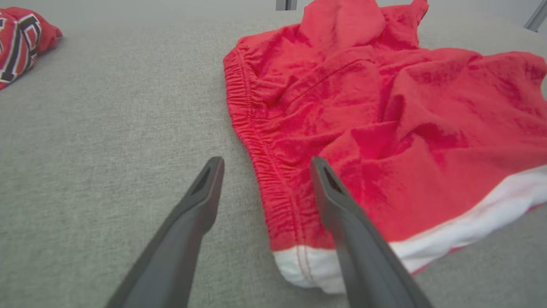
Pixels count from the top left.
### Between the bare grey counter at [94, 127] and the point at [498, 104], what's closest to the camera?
bare grey counter at [94, 127]

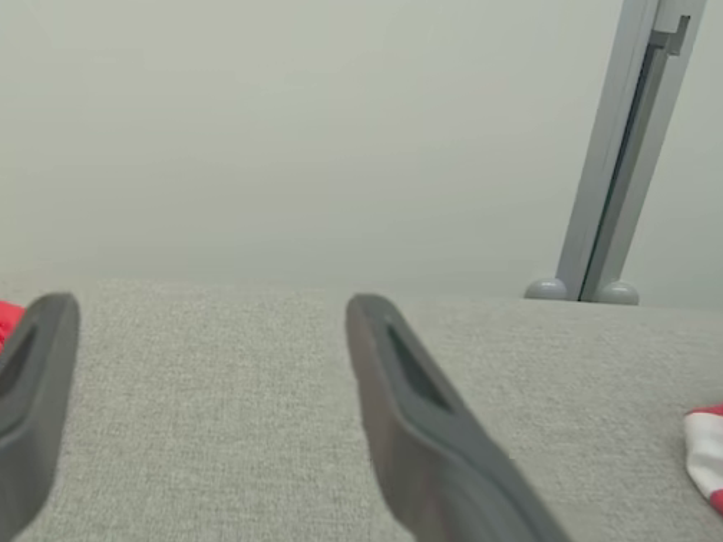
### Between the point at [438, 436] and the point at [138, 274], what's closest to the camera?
point at [438, 436]

